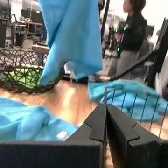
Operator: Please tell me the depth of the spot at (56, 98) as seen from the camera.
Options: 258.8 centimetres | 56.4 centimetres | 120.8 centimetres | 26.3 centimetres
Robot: 56.4 centimetres
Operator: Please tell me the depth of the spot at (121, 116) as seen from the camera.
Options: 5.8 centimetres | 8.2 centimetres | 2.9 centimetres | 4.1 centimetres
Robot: 8.2 centimetres
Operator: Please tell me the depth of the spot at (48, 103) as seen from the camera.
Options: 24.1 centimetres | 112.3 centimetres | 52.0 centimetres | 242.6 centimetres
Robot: 52.0 centimetres
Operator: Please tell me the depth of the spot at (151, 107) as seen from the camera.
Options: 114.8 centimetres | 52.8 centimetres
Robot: 52.8 centimetres
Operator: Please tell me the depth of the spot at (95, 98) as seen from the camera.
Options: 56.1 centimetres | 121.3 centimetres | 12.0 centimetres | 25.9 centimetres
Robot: 56.1 centimetres
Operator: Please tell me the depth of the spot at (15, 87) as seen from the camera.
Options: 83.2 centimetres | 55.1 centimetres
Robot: 55.1 centimetres
